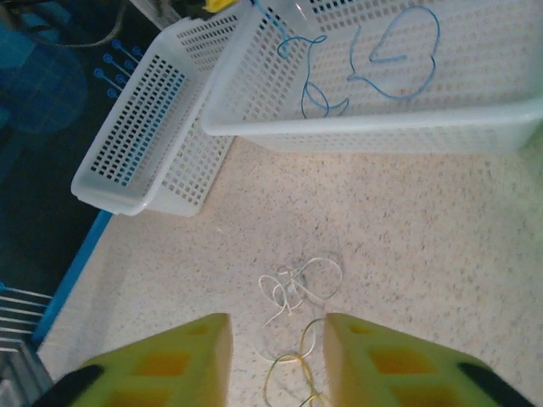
1. Q: fingertip offset to the white basket seen at (502, 86) in gripper frame, in cm? Use a full sentence.
The TCP reaches the white basket seen at (502, 86) after a tool-frame translation of 21.1 centimeters right, 3.7 centimeters up and 25.5 centimeters forward.
